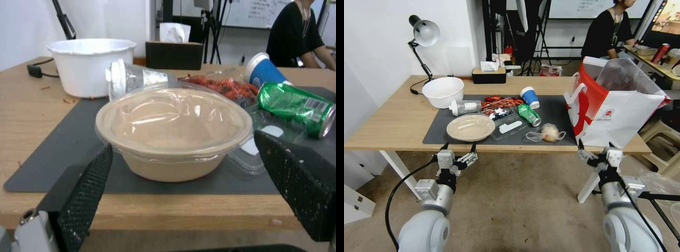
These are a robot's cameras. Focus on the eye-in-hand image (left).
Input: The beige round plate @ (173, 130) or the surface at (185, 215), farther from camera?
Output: The beige round plate @ (173, 130)
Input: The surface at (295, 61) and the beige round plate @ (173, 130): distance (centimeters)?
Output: 189.9 centimeters
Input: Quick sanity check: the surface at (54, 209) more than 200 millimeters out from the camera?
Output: No
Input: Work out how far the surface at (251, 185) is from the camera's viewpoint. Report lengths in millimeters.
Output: 240 millimeters
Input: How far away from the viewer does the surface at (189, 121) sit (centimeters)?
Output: 27.1 centimeters
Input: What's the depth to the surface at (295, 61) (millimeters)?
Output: 1627 millimeters
